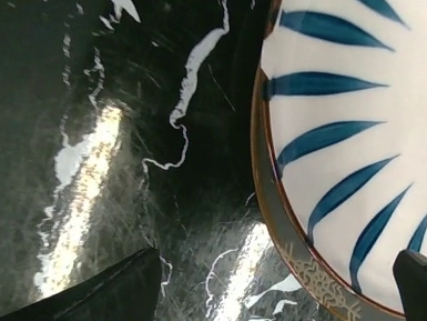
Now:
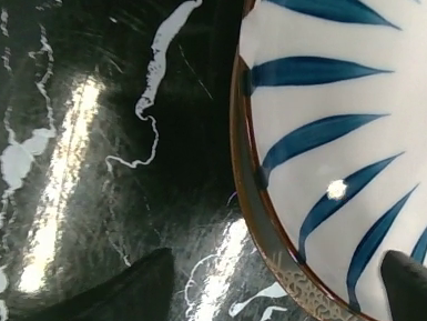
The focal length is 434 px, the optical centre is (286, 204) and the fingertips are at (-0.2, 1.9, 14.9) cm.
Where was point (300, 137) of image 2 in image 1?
[310, 138]
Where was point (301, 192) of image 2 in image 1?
[310, 187]
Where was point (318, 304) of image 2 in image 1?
[325, 293]
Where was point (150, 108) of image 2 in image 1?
[182, 118]
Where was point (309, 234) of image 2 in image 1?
[316, 223]
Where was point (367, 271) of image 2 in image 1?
[370, 260]
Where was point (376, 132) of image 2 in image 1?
[375, 137]
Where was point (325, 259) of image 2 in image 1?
[331, 246]
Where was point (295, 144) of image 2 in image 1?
[306, 145]
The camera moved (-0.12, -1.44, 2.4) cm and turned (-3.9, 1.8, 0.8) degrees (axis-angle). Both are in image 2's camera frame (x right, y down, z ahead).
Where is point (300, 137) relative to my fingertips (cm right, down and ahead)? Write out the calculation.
Match in image 1: (310, 138)
Lens distortion: small
Corrected for the turn = (310, 138) rotated by (3.9, -1.8, -0.8) degrees = (295, 107)
Disparity in y = 107 - 137 = -30 px
Pixels from centre = 107 - 204 = -97 px
Depth = (focal length × move down - pixels from centre × move ahead) / disparity = (434 × (-1.44) - (-97) × 2.4) / (-30) = (-624.96 - (-232.8)) / (-30) = -392.16 / (-30) = 13.1 cm
Right of the camera = (x - centre x) × depth / focal length = (300 - 286) × 13.1 / 434 = 0.4 cm
Down from the camera = (y - centre y) × depth / focal length = (137 - 204) × 13.1 / 434 = -2.0 cm
From the fingertips = (right, down, depth) - fingertips = (0.4, -2.0, 13.1) - (-0.2, 1.9, 14.9) = (0.6, -3.9, -1.8) cm
Between the fingers? no
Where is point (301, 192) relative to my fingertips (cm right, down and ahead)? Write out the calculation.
Match in image 1: (310, 187)
Lens distortion: small
Corrected for the turn = (310, 187) rotated by (3.9, -1.8, -0.8) degrees = (296, 157)
Disparity in y = 157 - 192 = -35 px
Pixels from centre = 157 - 204 = -47 px
Depth = (focal length × move down - pixels from centre × move ahead) / disparity = (434 × (-1.44) - (-47) × 2.4) / (-35) = (-624.96 - (-112.8)) / (-35) = -512.16 / (-35) = 14.6 cm
Right of the camera = (x - centre x) × depth / focal length = (301 - 286) × 14.6 / 434 = 0.5 cm
Down from the camera = (y - centre y) × depth / focal length = (192 - 204) × 14.6 / 434 = -0.4 cm
From the fingertips = (right, down, depth) - fingertips = (0.5, -0.4, 14.6) - (-0.2, 1.9, 14.9) = (0.7, -2.3, -0.3) cm
Between the fingers? no
